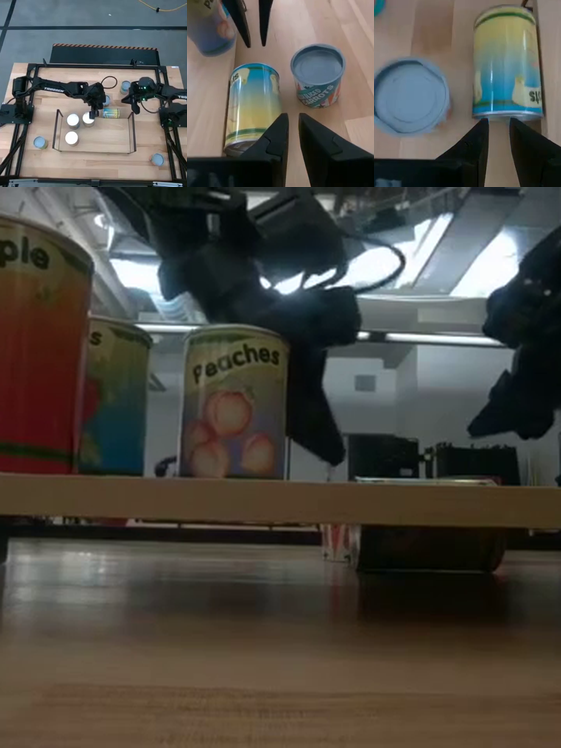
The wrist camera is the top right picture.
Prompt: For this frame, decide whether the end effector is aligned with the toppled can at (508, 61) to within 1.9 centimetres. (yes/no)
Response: No.

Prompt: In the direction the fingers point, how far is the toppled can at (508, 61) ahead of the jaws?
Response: 4.7 centimetres along the approach axis.

